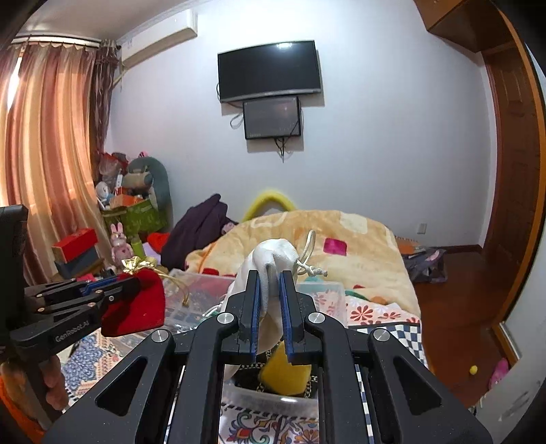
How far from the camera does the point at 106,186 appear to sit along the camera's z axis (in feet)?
4.99

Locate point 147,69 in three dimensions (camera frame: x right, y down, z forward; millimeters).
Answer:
(-1119, -1480, 1330)

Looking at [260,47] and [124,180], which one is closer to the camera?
[260,47]

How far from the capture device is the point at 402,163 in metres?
1.29

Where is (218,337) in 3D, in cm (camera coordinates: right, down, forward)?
(-1.7, 4.0, 6.8)

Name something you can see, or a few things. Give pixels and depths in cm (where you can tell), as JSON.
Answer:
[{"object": "bed", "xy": [382, 318], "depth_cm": 27.5}, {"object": "clear bin", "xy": [317, 294]}]

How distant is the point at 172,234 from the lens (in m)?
0.92

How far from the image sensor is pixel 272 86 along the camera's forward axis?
122.0 cm

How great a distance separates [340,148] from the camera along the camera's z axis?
1.36 metres

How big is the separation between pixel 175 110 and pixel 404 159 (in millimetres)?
1864

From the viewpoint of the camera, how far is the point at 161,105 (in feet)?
4.79

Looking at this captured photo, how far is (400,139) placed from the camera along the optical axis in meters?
1.23

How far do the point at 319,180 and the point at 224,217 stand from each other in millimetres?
806

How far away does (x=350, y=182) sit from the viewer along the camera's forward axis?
1439 millimetres

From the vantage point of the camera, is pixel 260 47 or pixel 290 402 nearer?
pixel 290 402

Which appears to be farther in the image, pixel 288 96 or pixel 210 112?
pixel 210 112

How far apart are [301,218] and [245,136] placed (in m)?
0.88

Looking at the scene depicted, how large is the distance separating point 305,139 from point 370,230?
90.5 centimetres
